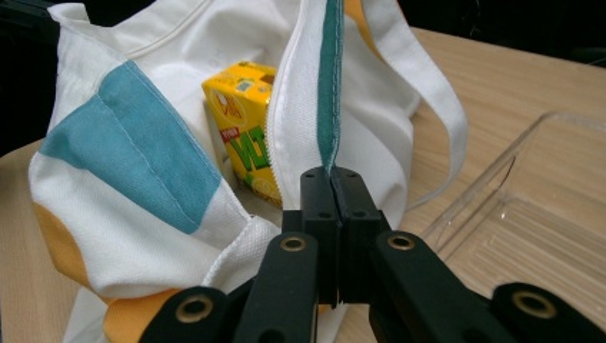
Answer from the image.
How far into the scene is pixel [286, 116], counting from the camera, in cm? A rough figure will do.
~13 cm
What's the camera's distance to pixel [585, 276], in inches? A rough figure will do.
~8 in
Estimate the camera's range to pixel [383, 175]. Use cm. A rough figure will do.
~20 cm
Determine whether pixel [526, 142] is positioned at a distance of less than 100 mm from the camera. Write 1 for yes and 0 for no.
0
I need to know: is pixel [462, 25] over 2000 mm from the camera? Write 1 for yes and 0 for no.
0
